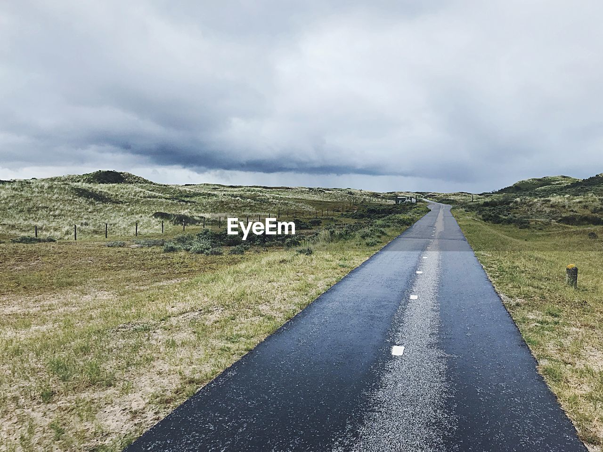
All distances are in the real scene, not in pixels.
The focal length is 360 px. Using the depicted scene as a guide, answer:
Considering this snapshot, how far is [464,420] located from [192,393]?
3.71 m

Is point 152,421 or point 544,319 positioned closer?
point 152,421

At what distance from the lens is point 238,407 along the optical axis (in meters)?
4.77

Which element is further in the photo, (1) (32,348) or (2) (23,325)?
(2) (23,325)

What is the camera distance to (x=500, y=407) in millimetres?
4777

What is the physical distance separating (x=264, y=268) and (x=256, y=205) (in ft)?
177

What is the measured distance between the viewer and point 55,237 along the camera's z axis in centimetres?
3250

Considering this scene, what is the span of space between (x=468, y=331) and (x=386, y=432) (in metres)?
4.34

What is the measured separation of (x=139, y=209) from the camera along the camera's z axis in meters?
53.5

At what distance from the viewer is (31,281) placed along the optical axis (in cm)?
1513

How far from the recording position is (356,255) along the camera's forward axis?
741 inches

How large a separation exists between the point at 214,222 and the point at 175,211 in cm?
1174

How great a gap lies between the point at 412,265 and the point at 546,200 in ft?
189

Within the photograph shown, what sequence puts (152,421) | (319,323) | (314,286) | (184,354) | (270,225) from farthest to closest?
(270,225) → (314,286) → (319,323) → (184,354) → (152,421)

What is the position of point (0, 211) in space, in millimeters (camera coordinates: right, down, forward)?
(-37032, -1769, 43719)

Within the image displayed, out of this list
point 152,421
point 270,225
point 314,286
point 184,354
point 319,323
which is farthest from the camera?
point 270,225

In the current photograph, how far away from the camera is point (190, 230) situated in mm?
37406

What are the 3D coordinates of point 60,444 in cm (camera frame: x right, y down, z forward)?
(-279, 253, 410)

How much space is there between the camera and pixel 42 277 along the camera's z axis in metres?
16.0

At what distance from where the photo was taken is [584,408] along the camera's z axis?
4.81 m

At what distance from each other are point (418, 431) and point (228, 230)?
32.3 meters

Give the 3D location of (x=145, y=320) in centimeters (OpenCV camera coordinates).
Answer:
(-377, 230, 859)
